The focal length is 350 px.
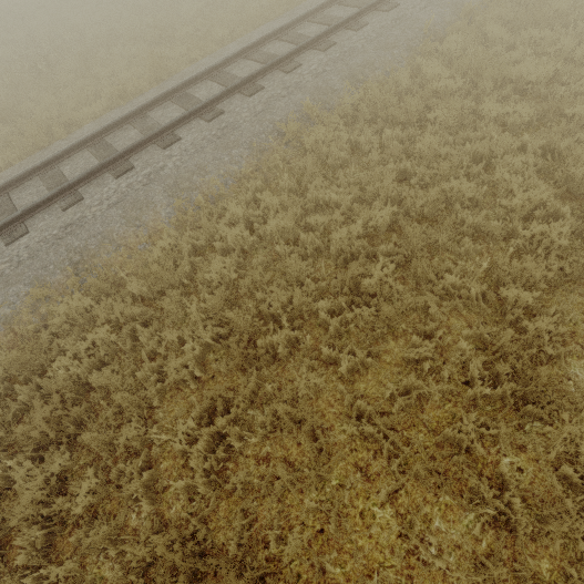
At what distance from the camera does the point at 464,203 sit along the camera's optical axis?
5927 millimetres

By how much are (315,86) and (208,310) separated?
627cm

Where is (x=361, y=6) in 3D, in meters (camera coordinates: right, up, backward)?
(2.04, 8.28, -10.34)

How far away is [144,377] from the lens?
5.34 m

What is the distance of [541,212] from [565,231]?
741mm

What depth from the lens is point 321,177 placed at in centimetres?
677

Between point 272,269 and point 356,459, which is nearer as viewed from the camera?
point 356,459

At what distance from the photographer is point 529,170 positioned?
19.2ft

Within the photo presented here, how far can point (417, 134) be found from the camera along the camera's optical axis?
7368 mm

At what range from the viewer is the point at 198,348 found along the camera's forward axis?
17.4 feet

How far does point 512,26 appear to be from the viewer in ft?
29.3

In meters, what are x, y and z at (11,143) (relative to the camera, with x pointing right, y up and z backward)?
(-8.02, 4.25, -10.62)

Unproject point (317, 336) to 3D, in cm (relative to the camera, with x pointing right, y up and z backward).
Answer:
(39, -67, -532)

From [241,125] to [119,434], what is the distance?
6809 millimetres

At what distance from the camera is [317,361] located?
508cm

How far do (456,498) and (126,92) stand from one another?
489 inches

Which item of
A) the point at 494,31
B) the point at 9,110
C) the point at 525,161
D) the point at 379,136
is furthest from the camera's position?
the point at 9,110

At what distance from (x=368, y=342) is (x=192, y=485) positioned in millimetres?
2895

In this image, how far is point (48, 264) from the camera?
6.88 m

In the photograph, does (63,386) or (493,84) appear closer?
(63,386)

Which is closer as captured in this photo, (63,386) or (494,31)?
(63,386)

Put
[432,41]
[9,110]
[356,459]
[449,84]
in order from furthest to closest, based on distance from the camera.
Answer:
[9,110] > [432,41] > [449,84] > [356,459]

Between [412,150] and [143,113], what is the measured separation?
678 cm
